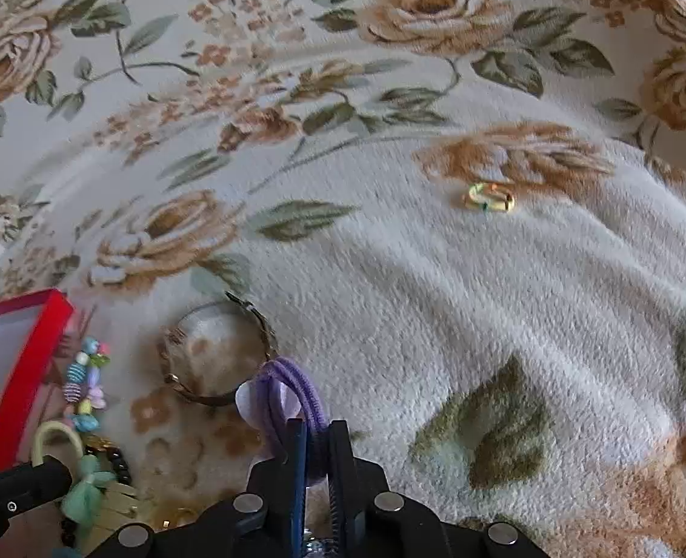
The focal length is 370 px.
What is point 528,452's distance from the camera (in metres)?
0.116

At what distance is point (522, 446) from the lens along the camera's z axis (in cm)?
11.8

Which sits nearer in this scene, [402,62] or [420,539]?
[420,539]

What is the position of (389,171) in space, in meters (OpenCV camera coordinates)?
(0.033, -0.076, 0.256)

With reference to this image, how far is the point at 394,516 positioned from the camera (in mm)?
65

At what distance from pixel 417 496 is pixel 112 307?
22.8 cm

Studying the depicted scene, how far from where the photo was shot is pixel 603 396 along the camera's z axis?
0.120 m

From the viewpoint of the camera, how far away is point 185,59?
379 mm

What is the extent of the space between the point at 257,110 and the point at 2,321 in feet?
1.159

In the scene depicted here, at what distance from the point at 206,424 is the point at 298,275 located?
0.091m

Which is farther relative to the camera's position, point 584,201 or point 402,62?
point 402,62

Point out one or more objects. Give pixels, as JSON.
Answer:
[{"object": "purple hair tie", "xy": [289, 384]}, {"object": "small gold ring", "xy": [486, 196]}]

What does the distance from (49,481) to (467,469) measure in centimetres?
18.7

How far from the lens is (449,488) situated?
0.375ft

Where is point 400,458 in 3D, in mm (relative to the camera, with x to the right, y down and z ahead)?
(23, 66, 126)

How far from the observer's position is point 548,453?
11.3 centimetres

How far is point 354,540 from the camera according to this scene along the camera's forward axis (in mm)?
61

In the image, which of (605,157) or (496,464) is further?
(605,157)
